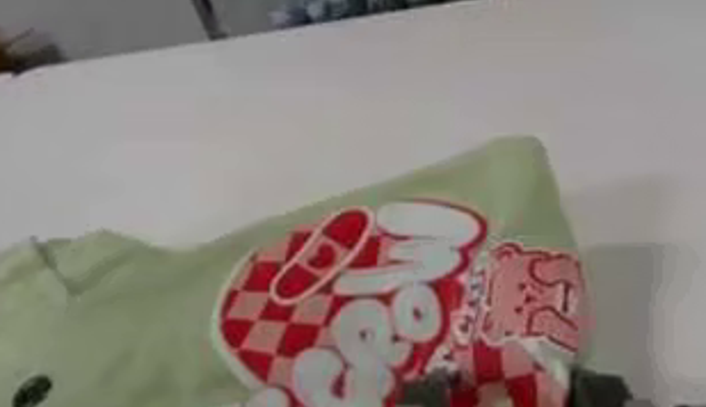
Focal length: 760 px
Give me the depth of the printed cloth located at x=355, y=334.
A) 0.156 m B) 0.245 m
B) 0.245 m
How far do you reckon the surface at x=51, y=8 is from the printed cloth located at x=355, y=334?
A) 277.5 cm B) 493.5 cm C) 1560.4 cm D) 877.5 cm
A) 277.5 cm
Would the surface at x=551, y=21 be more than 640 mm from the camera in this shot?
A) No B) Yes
A) No
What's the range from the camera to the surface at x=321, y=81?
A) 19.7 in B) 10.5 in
A) 19.7 in
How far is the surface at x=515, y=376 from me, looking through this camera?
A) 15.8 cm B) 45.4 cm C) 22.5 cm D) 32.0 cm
C) 22.5 cm
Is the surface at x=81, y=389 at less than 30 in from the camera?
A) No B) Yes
B) Yes
